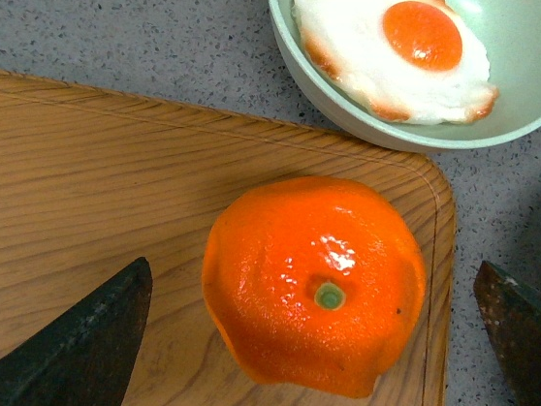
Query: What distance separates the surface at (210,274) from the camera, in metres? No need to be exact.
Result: about 0.12 m
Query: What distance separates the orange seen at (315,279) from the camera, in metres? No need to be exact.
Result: about 0.11 m
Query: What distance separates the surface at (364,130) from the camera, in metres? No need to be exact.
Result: about 0.14 m
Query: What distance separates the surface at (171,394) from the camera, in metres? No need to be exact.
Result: about 0.15 m
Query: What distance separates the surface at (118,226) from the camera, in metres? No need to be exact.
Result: about 0.16 m
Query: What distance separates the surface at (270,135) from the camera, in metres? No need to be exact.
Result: about 0.17 m
